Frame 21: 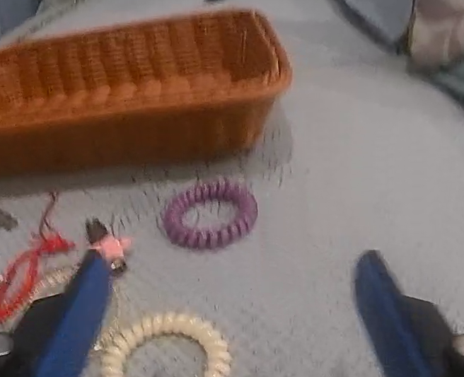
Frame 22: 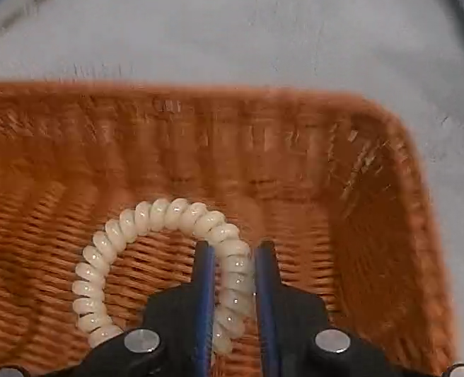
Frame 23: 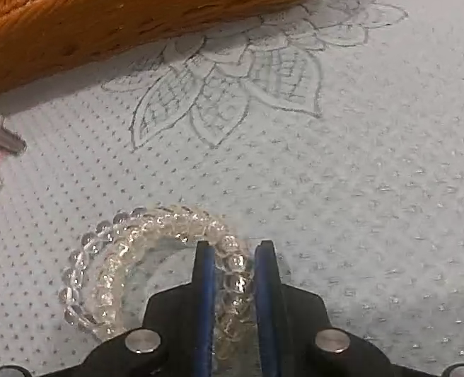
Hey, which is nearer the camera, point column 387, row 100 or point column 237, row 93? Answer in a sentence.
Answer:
Checking point column 387, row 100 against point column 237, row 93, the one with less depth is point column 387, row 100.
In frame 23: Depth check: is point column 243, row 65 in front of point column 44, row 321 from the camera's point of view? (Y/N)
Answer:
N.
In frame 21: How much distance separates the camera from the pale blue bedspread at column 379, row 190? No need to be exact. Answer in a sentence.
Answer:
The pale blue bedspread at column 379, row 190 sits 0.27 m from the camera.
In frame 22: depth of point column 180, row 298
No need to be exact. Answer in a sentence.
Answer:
Along the camera's viewing axis, point column 180, row 298 is 0.10 m out.
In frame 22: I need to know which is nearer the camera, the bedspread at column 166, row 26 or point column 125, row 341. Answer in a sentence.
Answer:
Of the bedspread at column 166, row 26 and point column 125, row 341, nearest the camera position is point column 125, row 341.
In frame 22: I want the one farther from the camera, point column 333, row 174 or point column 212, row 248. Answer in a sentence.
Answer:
As for point column 333, row 174 and point column 212, row 248, the farther away is point column 333, row 174.
